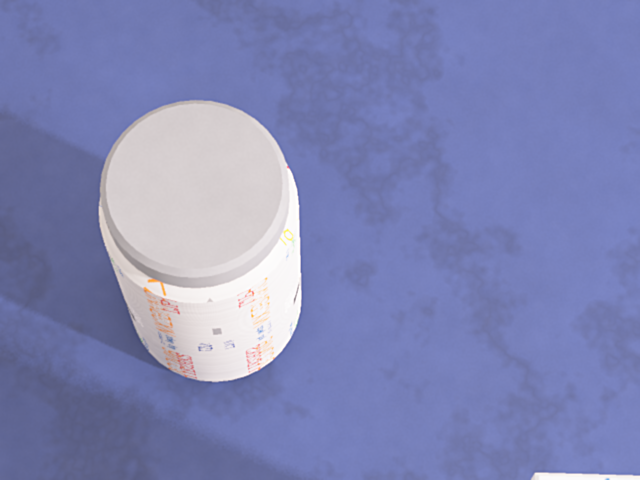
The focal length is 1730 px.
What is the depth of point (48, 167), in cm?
65.4
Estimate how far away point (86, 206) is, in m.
0.65
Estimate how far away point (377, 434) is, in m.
0.62
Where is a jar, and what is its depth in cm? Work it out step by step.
Position in the image: (204, 238)
Opposite edges: (105, 243), (298, 237)
Size in the image = sqrt((298 - 105)^2 + (243 - 237)^2) = 193 px
True size ≈ 6.0 cm
Distance = focal length * true size / size in the image = 1730 * 6.0 / 193 = 53.8 cm
